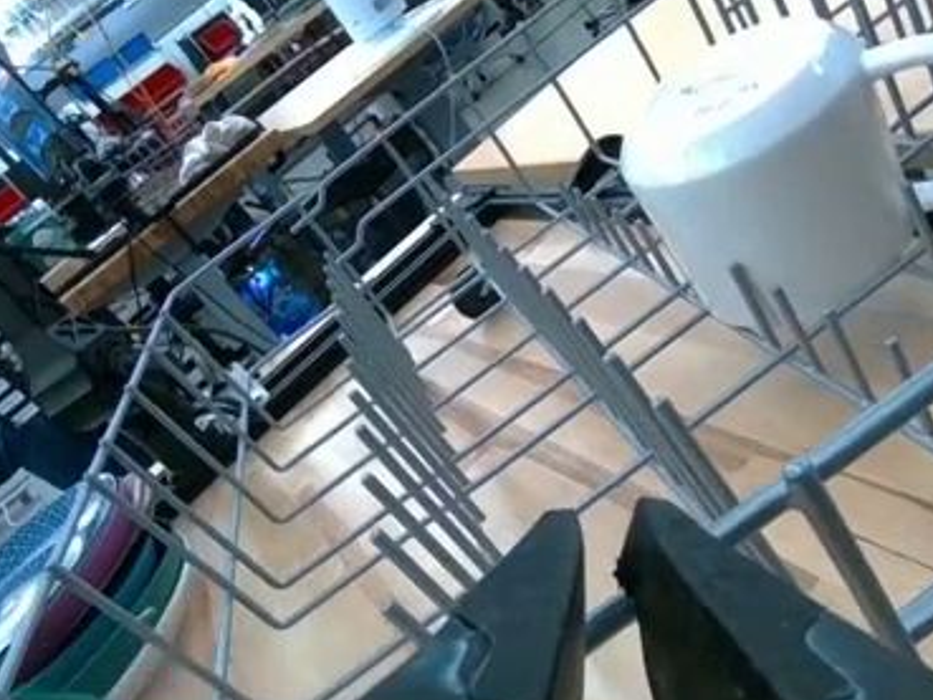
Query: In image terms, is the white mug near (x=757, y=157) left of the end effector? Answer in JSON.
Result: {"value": false}
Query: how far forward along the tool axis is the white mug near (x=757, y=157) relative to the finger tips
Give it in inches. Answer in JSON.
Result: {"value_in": 8.3}
